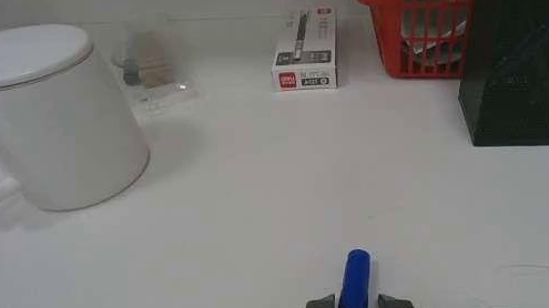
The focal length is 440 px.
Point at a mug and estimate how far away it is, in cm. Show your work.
Location: (56, 117)
Opposite edges: (9, 29), (98, 203)
Size in the image = √((98 − 9)² + (203 − 29)²) = 195 px
Actual size ≈ 12.3 cm
Depth = focal length × actual size / size in the image = 440 × 12.3 / 195 = 27.8 cm
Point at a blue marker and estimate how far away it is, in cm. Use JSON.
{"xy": [353, 286], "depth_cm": 21.9}
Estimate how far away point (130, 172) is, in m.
0.31
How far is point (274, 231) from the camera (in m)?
0.27
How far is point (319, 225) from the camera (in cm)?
27.3
